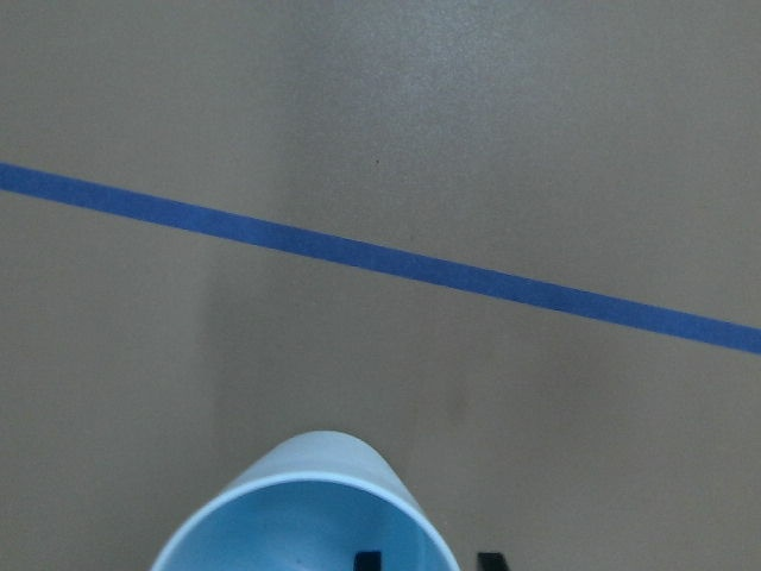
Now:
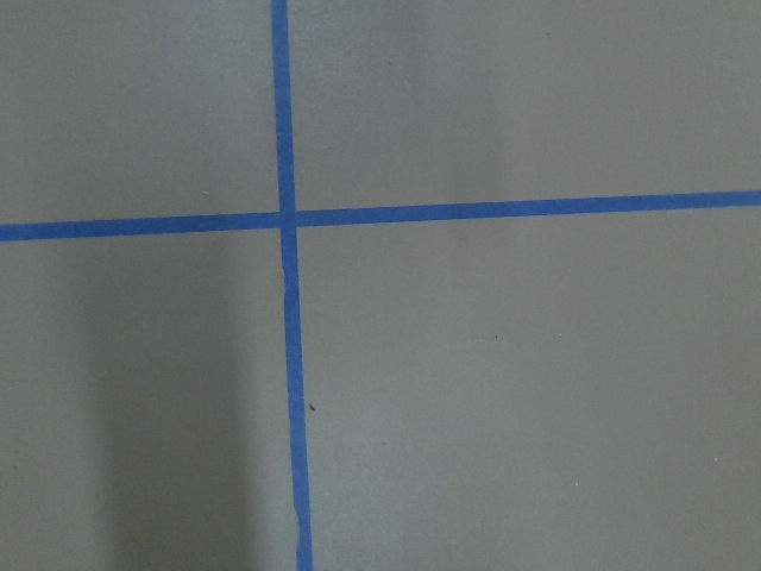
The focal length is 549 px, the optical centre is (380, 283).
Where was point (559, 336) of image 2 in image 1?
out of view
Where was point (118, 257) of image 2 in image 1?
[665, 377]
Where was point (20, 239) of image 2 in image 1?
[539, 313]
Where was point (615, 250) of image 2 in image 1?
out of view
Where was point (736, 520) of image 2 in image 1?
out of view
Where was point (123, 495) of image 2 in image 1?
out of view
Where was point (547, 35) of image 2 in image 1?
out of view
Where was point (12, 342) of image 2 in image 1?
[483, 458]
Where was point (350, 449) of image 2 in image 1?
out of view
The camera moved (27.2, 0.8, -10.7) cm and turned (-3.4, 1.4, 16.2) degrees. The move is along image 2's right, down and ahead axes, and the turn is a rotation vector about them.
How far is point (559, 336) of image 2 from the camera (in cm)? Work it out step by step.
Same point in image 1: out of view, so can't triangulate
Depth ≈ 35.4 cm
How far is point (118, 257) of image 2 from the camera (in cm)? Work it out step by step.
Same point in image 1: (665, 377)
Lens distortion: small
Without the rotation = (665, 377) rotated by (3.4, -1.4, -16.2) degrees = (657, 264)
Shift in x = 657 - 118 = 539 px
Pixels from centre = 657 - 380 = 277 px
Depth = (focal length × move right - pixels from centre × move ahead) / shift = (549 × 27.2 - 277 × (-10.7)) / 539 = (14932.8 - (-2963.9)) / 539 = 17896.7 / 539 = 33.2 cm
